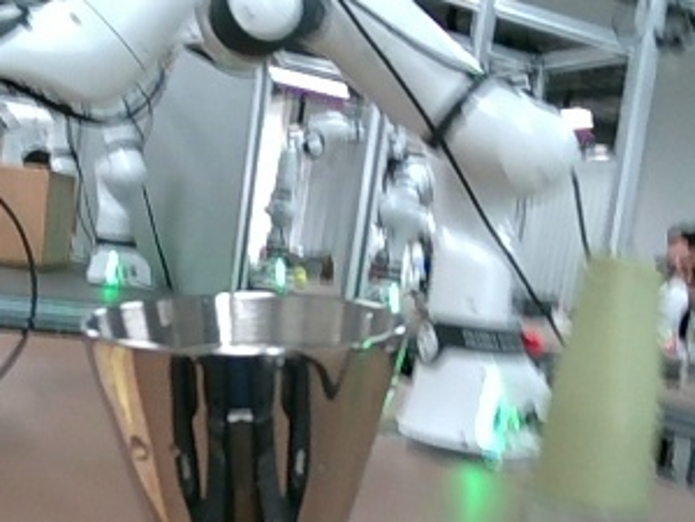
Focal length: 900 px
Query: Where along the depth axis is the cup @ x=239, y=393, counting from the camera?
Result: 103 mm
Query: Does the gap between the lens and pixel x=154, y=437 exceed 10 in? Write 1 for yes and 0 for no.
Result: 0
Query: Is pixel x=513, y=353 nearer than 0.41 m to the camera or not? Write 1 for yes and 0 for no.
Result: 0
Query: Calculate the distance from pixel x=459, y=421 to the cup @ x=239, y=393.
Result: 932 mm
